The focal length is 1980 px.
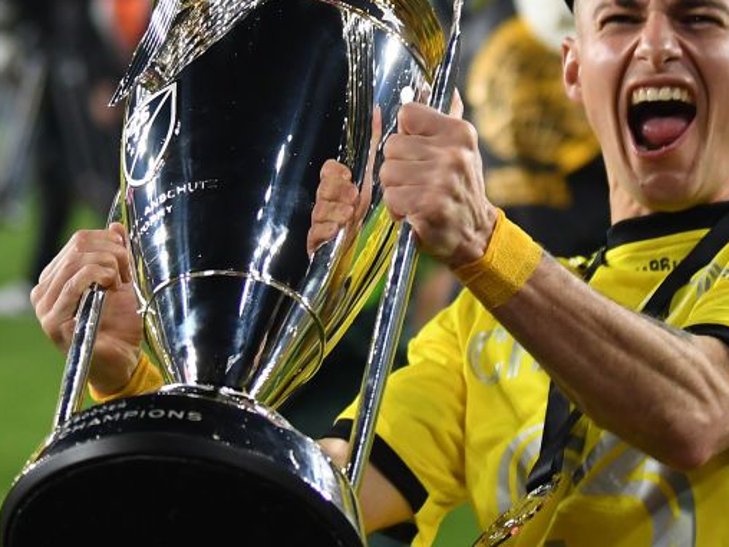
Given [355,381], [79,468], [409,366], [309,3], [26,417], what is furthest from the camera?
[26,417]

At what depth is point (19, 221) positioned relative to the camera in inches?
593

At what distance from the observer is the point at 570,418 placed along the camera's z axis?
2.00 meters

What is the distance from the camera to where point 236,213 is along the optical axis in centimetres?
180

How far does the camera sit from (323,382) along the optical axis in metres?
4.32

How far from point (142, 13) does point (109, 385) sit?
11.4 m

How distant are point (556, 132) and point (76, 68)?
6.06m

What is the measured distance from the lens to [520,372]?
215 centimetres

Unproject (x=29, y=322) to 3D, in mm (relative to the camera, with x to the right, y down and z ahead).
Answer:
(-1795, 261, 10682)

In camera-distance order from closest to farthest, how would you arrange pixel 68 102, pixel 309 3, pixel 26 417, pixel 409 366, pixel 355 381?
pixel 309 3
pixel 409 366
pixel 355 381
pixel 26 417
pixel 68 102

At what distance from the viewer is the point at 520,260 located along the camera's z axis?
1.69 m

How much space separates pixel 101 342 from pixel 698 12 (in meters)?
0.70

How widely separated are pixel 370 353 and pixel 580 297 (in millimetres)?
191

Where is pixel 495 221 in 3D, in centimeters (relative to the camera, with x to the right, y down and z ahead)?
(11, -4, 167)

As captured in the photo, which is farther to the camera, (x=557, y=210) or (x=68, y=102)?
(x=68, y=102)

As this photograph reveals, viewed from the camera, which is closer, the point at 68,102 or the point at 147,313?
the point at 147,313

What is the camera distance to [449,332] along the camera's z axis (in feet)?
7.55

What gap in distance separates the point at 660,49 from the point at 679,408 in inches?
16.2

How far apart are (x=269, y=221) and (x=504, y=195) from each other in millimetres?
2977

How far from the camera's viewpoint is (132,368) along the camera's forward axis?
2029mm

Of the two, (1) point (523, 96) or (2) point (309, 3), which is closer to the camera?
(2) point (309, 3)

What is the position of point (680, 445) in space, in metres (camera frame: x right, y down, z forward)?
(0.29, 0.16, 1.82)

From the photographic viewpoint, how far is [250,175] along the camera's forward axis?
5.95ft
